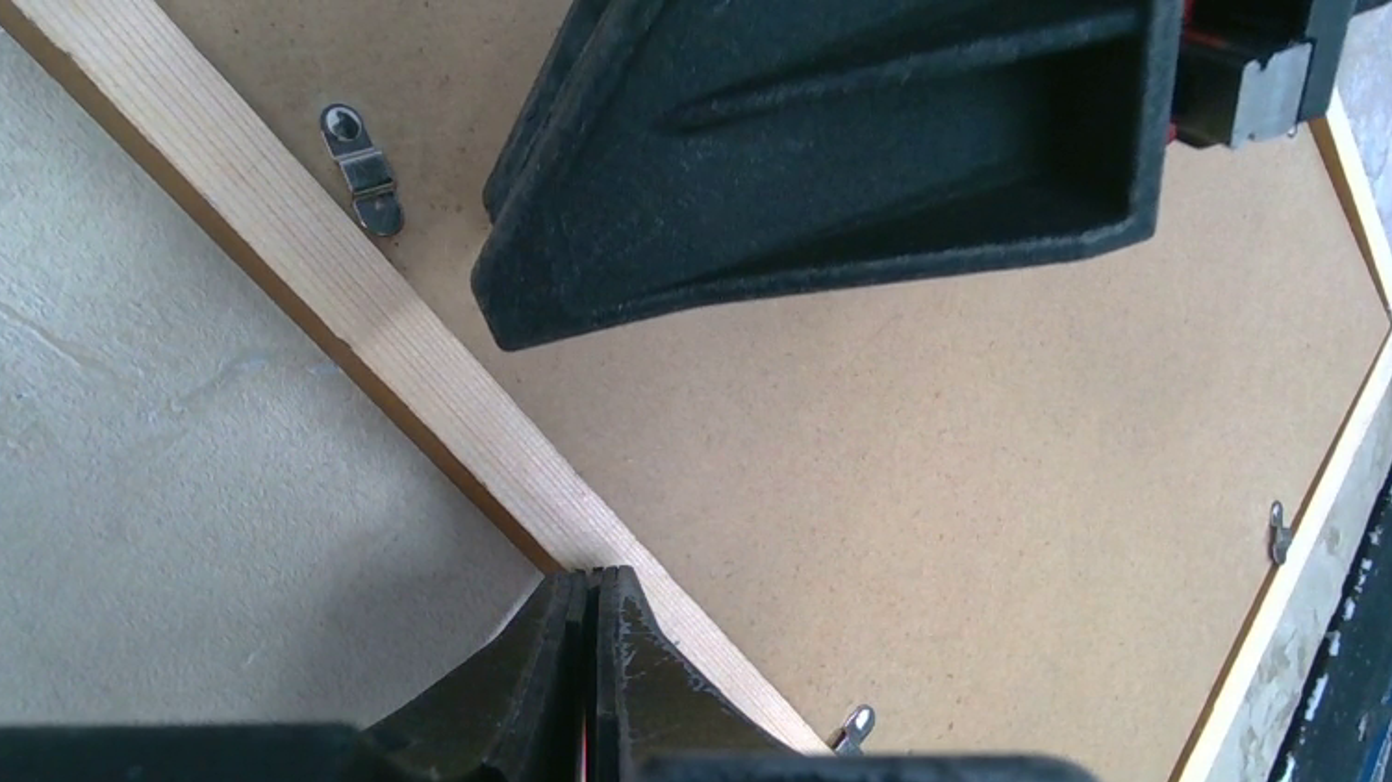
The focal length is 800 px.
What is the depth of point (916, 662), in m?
0.21
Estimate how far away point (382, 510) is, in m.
0.15
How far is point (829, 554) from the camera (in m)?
0.19
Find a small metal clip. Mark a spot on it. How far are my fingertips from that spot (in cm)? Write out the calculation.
Where the fingertips would meet: pixel (591, 588), depth ~ 14.8 cm
Small metal clip: pixel (362, 162), depth ~ 13.5 cm
Ahead = object depth - fingertip depth = 13.5 - 14.8 = -1.3 cm
Right of the fingertips ~ -3.9 cm
Down from the fingertips ~ -7.5 cm
Straight-line distance = sqrt(ahead**2 + right**2 + down**2) = sqrt((-1.3)**2 + (-3.9)**2 + (-7.5)**2) = 8.6 cm
